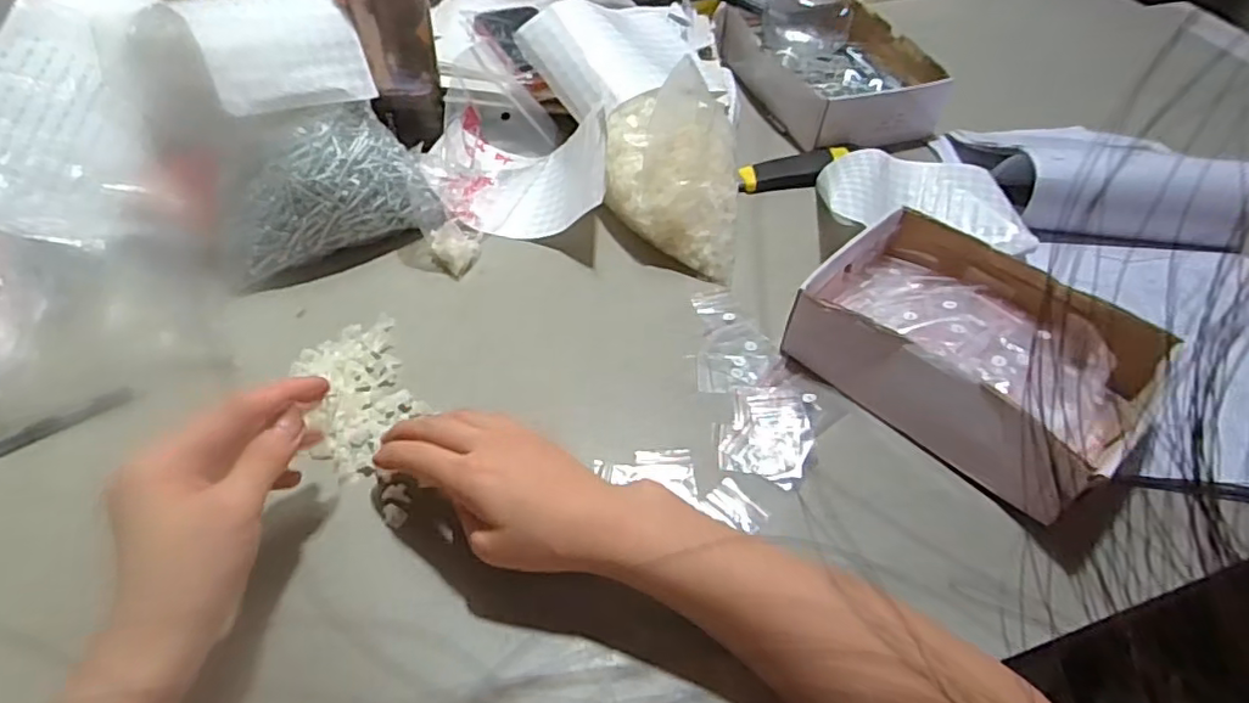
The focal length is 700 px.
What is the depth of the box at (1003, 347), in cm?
52.2
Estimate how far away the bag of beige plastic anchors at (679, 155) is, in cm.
61.0
